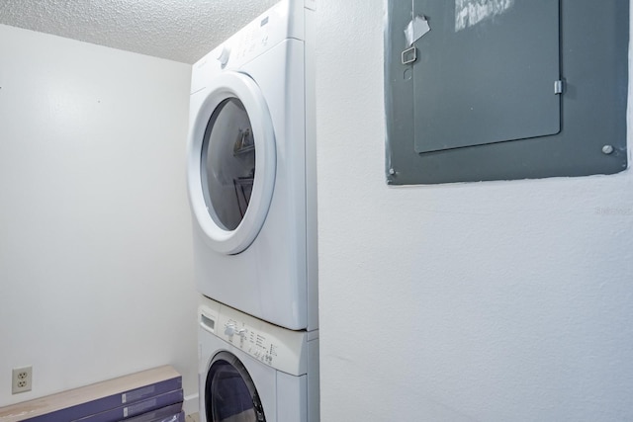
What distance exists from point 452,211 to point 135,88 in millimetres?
2049

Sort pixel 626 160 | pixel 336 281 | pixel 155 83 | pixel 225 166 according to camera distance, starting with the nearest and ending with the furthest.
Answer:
1. pixel 626 160
2. pixel 336 281
3. pixel 225 166
4. pixel 155 83

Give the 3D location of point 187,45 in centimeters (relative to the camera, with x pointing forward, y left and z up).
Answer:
(200, 69, 89)

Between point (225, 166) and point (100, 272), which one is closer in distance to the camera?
point (225, 166)

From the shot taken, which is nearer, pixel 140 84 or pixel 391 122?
pixel 391 122

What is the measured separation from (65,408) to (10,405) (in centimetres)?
30

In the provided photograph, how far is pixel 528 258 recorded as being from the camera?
527 millimetres

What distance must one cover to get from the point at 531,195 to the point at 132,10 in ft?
5.78

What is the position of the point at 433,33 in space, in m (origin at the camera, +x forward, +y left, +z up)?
(0.62, -0.20, 0.30)

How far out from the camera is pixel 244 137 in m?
1.22

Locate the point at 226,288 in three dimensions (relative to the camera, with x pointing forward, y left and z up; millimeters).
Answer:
(1277, 307, -264)

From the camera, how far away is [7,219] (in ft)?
5.80

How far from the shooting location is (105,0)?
5.00ft

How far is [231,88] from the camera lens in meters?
1.15

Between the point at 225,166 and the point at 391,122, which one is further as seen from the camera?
the point at 225,166

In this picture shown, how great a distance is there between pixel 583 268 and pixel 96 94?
2.24 m

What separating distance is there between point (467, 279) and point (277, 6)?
0.92 metres

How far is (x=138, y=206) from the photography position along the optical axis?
2105 mm

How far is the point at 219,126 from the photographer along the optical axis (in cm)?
136

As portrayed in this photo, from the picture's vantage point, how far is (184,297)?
2.27 metres

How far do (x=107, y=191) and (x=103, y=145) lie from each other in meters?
0.24

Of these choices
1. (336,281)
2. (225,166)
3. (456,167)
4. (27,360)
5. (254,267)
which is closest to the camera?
(456,167)

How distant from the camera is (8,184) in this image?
1.77 m
